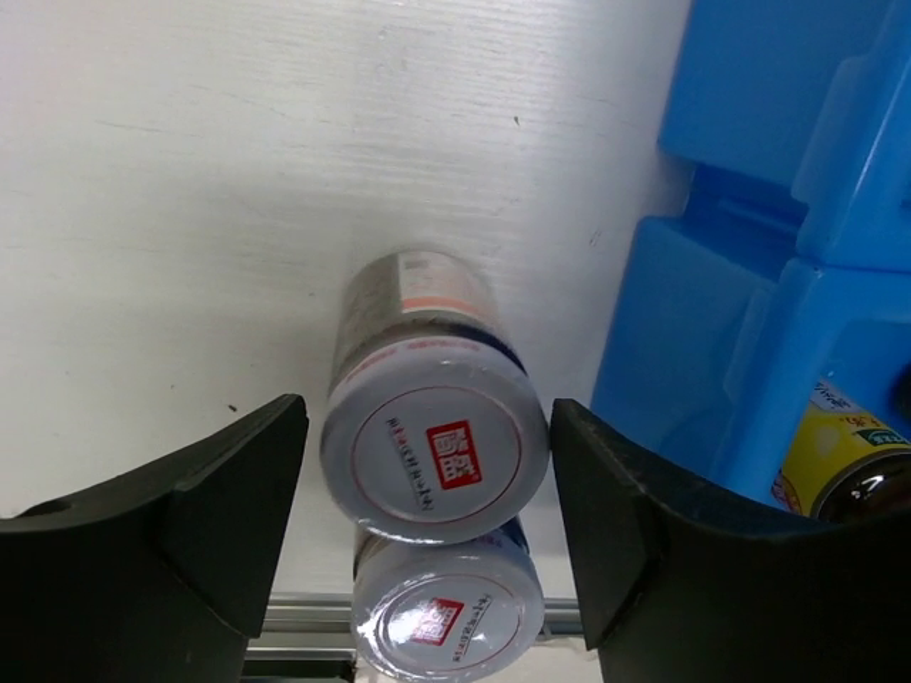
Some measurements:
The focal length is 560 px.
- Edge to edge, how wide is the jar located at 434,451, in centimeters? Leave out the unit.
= 5.5
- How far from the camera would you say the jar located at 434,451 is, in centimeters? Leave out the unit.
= 14.3
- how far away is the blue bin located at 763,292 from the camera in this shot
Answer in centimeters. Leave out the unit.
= 12.9
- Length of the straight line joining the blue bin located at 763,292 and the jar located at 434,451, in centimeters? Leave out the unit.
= 8.7
